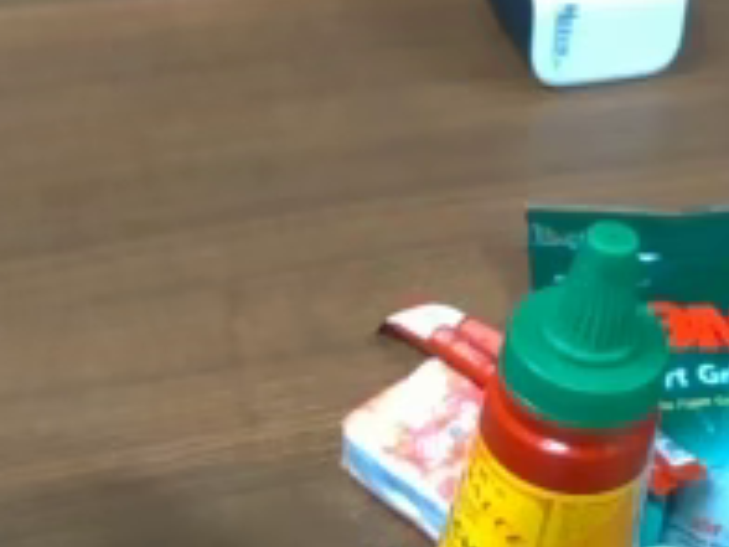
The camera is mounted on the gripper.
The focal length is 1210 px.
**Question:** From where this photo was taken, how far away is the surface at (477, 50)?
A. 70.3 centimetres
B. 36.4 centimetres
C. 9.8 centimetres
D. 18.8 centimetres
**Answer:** A

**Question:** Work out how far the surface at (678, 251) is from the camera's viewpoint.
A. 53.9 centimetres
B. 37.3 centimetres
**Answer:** A

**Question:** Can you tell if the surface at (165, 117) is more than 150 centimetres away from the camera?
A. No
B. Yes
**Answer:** A

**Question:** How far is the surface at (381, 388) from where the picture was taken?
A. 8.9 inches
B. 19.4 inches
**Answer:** B

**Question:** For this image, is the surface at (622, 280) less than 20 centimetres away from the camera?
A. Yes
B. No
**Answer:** B

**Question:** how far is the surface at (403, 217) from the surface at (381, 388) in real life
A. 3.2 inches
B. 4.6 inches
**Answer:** B

